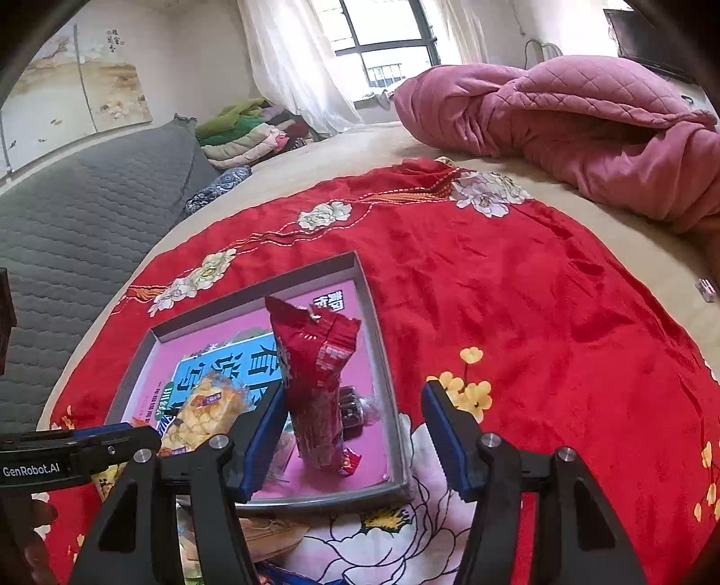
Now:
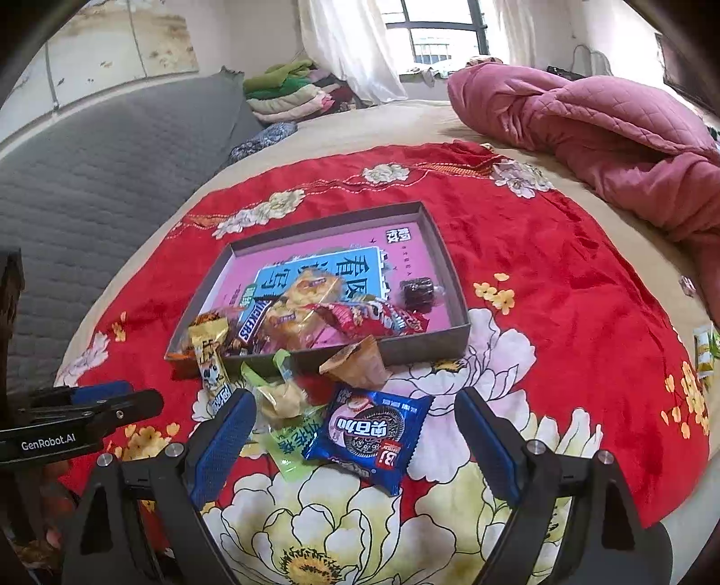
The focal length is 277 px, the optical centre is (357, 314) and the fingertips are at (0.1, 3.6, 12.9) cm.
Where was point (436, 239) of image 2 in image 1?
[370, 311]
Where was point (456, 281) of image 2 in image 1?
[390, 389]
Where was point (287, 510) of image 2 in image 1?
out of view
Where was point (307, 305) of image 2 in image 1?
[200, 434]
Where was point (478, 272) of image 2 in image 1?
[434, 355]
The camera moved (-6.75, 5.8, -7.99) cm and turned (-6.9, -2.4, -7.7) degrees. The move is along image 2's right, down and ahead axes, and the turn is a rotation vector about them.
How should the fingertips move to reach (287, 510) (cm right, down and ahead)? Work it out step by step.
Match in image 1: out of view, so can't triangulate
Depth by eye ≈ 15.0 cm
Right of the camera ≈ -4.8 cm
Down from the camera ≈ 13.4 cm
From the fingertips = (right, down, depth) − fingertips = (-4.8, 13.4, 15.0) − (0.1, 3.6, 12.9) = (-4.9, 9.8, 2.1) cm
Would closing now pinch that exact spot? no
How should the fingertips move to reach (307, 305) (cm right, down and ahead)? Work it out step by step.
Match in image 1: (200, 434)
Lens distortion: too large to triangulate
Depth by eye ≈ 24.8 cm
Right of the camera = (x − centre x) × depth ÷ focal length = (307 − 357) × 24.8 ÷ 277 = -4.5 cm
Down from the camera = (y − centre y) × depth ÷ focal length = (305 − 314) × 24.8 ÷ 277 = -0.8 cm
From the fingertips = (right, down, depth) − fingertips = (-4.5, -0.8, 24.8) − (0.1, 3.6, 12.9) = (-4.6, -4.4, 11.9) cm
Would closing now pinch that exact spot? no
